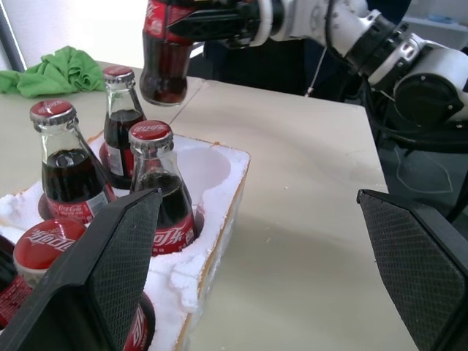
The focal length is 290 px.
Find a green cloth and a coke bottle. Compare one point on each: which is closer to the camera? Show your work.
Green cloth: at (69, 71), depth ≈ 62.8 cm
Coke bottle: at (163, 80), depth ≈ 32.4 cm
Compare the depths: 32.4 < 62.8
Closer to the camera: coke bottle
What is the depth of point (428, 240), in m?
0.066
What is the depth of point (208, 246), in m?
0.226
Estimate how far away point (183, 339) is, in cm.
18.9
